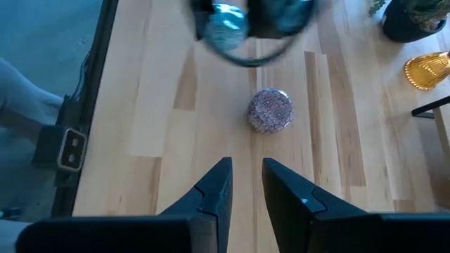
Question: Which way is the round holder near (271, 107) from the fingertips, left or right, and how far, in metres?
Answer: 0.046 m to the right

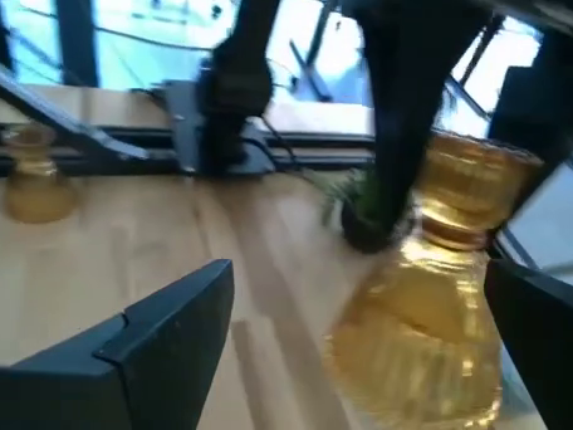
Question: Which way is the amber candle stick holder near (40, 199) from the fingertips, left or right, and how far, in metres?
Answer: 0.311 m to the left

